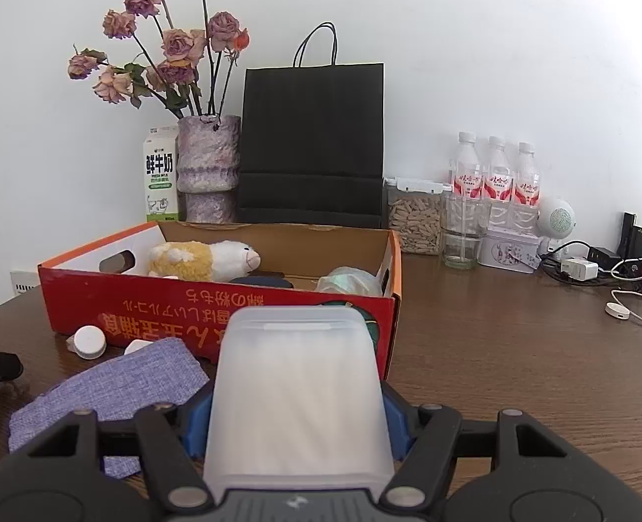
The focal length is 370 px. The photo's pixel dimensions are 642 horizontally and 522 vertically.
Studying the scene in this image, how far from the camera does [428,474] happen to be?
5.9cm

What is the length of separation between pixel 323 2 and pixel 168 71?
357 millimetres

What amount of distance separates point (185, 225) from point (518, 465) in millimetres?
498

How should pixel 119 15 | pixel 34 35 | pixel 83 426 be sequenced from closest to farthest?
pixel 83 426 < pixel 119 15 < pixel 34 35

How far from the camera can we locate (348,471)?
0.08 m

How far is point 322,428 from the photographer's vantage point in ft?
0.29

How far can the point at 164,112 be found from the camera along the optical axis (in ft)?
2.49

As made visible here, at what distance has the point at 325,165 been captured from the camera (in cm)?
62.1

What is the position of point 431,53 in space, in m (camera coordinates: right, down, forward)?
(0.223, -0.416, 0.631)

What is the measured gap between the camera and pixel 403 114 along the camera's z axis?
0.68 meters

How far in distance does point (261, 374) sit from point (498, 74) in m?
0.76

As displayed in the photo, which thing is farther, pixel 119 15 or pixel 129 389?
pixel 119 15

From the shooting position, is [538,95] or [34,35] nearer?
[538,95]

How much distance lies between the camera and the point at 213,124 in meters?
0.63

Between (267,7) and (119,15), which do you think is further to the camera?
(267,7)

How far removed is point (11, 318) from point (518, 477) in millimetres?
495

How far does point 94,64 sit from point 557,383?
87.9 centimetres

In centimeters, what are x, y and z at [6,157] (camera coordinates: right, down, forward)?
(-104.6, -39.1, 88.1)

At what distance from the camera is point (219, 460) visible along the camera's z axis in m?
0.08

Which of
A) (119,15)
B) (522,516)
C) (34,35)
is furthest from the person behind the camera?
(34,35)

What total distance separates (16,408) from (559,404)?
1.364 ft

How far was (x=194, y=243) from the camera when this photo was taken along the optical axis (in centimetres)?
40.9

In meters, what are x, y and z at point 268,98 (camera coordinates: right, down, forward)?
(-0.089, -0.293, 0.617)
